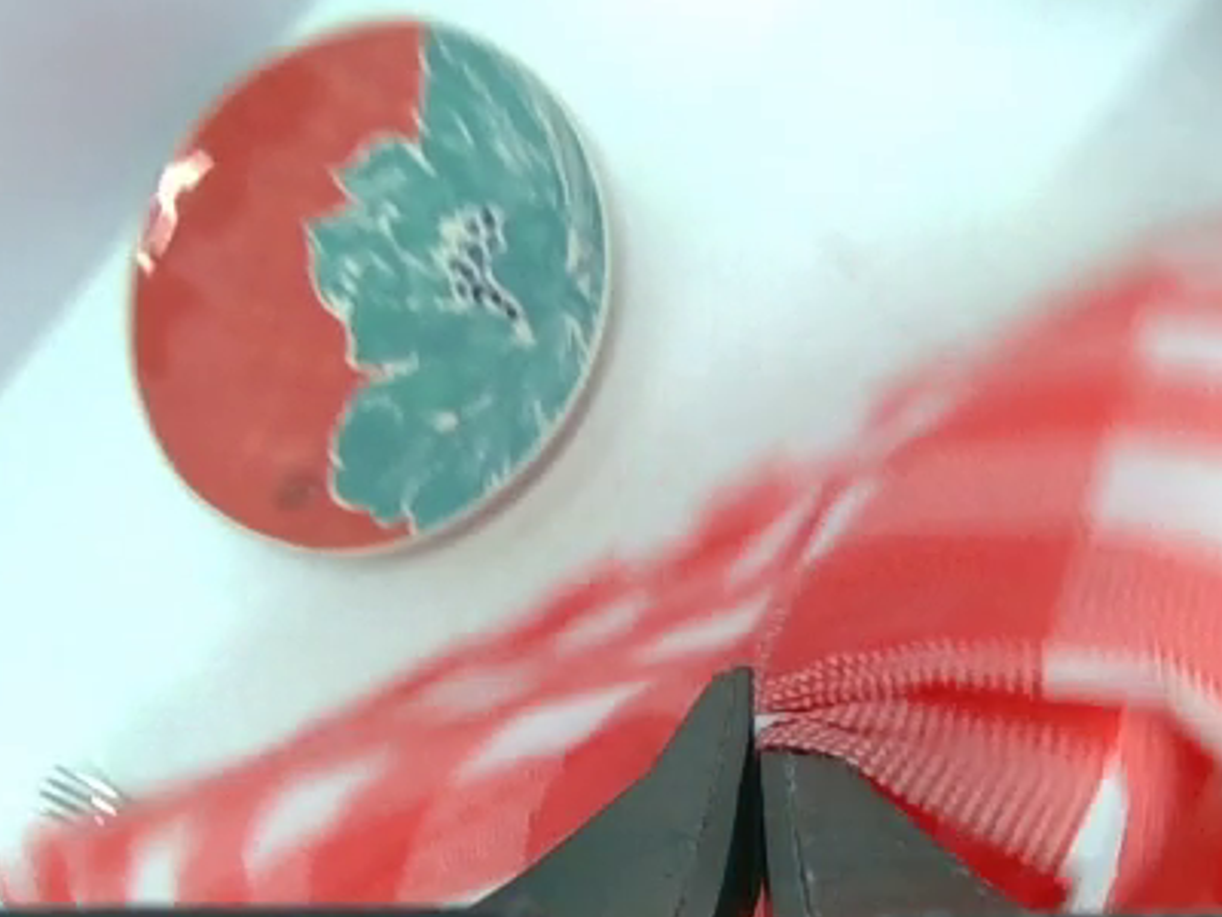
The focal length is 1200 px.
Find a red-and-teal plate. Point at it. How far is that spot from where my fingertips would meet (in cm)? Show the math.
Where the fingertips would meet: pixel (731, 699), depth ≈ 14.9 cm
Red-and-teal plate: pixel (377, 246), depth ≈ 48.8 cm
Forward = object depth - fingertip depth = 48.8 - 14.9 = 33.9 cm
Right of the fingertips ≈ -14.7 cm
Down from the fingertips ≈ -14.6 cm
Total distance = √(forward² + right² + down²) = √(33.9² + (-14.7)² + (-14.6)²) = 39.7 cm
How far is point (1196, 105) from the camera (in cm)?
40.2
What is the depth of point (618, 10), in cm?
47.5
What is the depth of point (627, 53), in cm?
47.2
